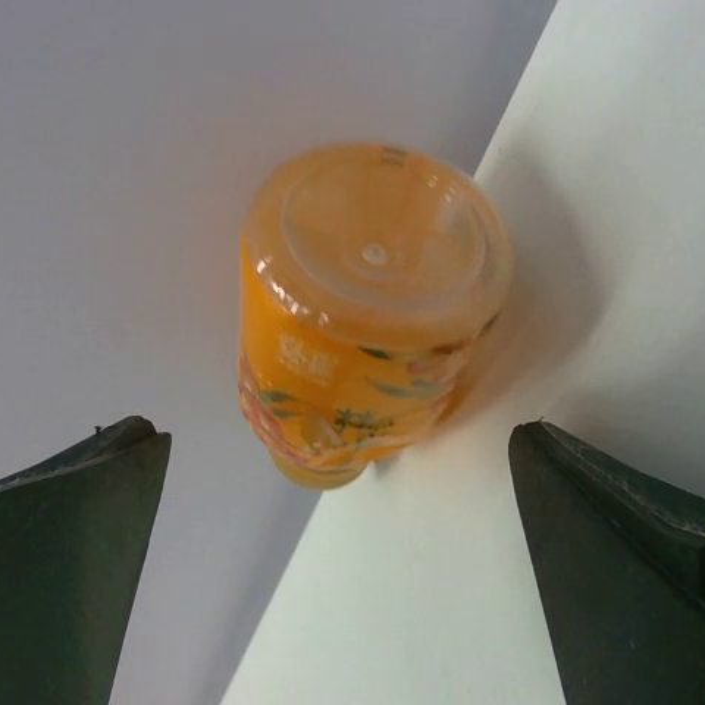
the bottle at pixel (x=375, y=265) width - 58 millimeters
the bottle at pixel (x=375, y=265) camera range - 142 millimeters
